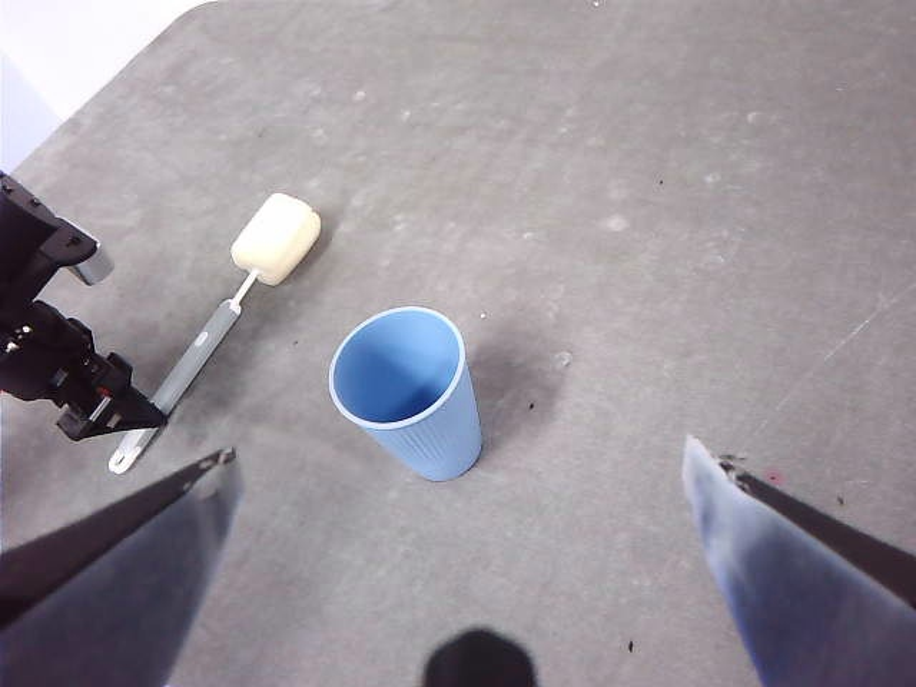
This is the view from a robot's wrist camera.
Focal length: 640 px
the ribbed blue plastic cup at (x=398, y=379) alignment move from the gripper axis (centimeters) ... left by 4.7, down by 10.7
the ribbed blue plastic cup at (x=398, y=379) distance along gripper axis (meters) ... 0.276
